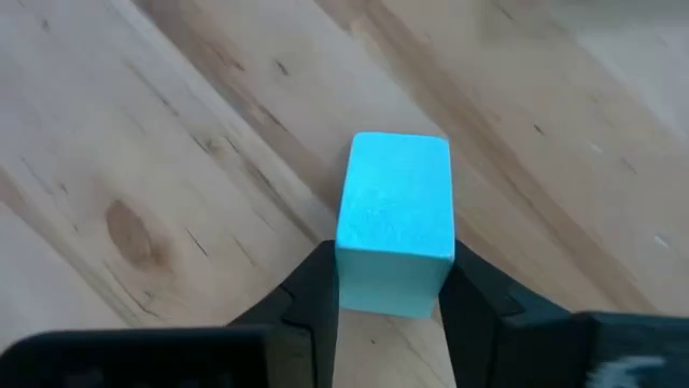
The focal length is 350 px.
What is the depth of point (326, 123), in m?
0.11
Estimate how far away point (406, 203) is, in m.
0.10
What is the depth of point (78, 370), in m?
0.04
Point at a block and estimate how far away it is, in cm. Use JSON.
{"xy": [395, 222], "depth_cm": 9.2}
